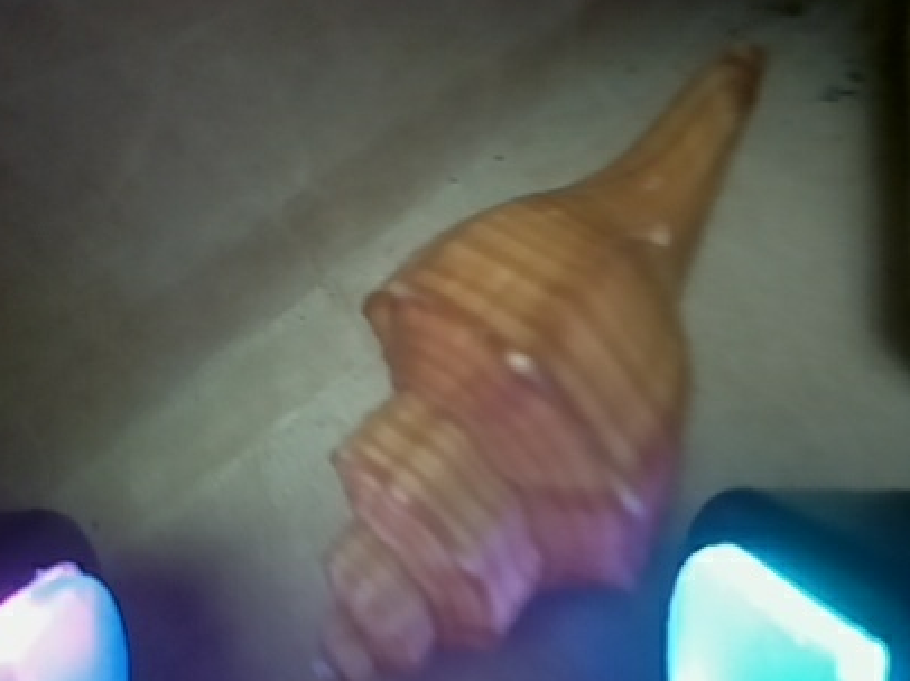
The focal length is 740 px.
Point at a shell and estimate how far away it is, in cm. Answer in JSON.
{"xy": [509, 473], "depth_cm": 6.0}
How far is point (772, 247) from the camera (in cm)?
8.6
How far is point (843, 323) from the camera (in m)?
0.083
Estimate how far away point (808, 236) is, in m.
0.086
